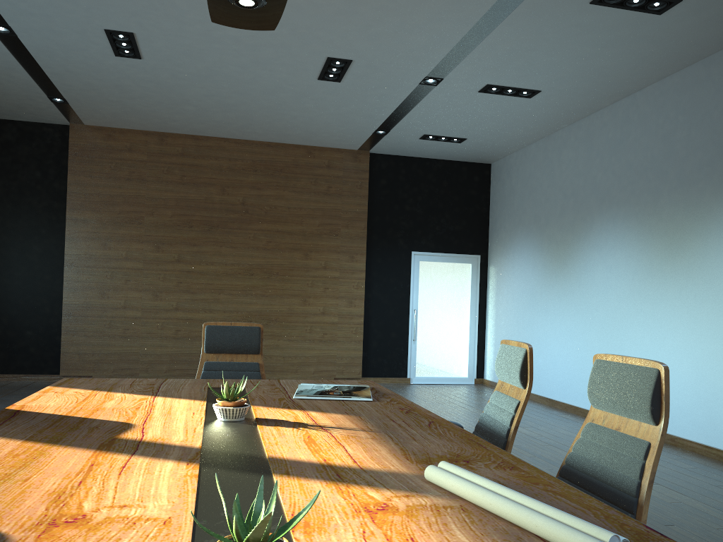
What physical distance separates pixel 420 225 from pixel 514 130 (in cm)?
231

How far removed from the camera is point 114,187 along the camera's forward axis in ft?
29.8

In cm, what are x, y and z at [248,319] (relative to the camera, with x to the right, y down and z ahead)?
(-173, 30, 953)

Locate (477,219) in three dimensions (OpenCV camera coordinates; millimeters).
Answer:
(1944, -1341, 10471)

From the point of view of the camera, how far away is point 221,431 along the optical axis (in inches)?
89.1

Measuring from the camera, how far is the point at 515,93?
7037 millimetres

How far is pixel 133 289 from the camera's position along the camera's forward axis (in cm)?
915

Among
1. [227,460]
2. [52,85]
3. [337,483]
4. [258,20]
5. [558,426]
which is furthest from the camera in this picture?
[52,85]

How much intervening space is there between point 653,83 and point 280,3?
532 cm

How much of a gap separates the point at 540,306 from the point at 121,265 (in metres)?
6.05

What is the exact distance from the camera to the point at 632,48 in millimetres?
5749

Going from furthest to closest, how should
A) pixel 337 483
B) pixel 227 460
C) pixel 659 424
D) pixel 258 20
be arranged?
pixel 258 20 → pixel 659 424 → pixel 227 460 → pixel 337 483

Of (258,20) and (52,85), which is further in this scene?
(52,85)

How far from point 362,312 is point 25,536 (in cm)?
874

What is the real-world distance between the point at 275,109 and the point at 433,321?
4.31 metres

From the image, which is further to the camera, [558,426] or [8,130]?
[8,130]

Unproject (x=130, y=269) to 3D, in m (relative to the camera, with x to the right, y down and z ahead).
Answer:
(-3.38, -0.45, 9.14)

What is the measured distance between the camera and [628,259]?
691 cm

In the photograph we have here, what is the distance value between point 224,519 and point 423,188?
9288 mm

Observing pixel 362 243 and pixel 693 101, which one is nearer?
pixel 693 101

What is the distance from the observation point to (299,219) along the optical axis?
31.8 feet

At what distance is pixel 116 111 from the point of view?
828 centimetres

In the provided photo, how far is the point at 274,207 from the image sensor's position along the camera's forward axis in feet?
31.5
